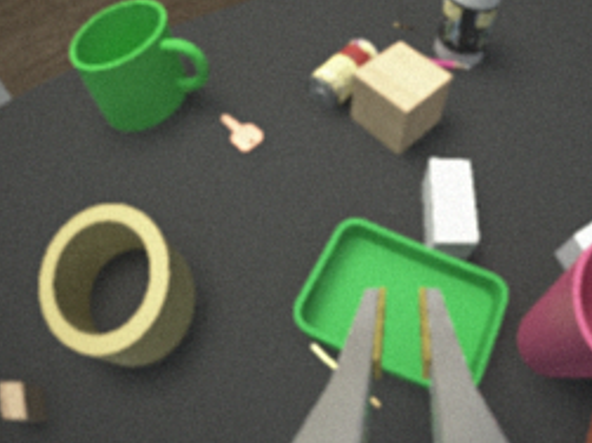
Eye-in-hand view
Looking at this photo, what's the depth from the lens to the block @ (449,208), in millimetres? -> 253 mm
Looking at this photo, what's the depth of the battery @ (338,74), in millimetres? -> 317 mm
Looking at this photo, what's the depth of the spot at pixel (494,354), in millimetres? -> 241 mm
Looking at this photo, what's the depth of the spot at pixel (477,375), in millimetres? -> 215 mm
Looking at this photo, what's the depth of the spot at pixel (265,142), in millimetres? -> 333 mm
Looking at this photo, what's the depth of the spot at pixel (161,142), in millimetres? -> 344 mm
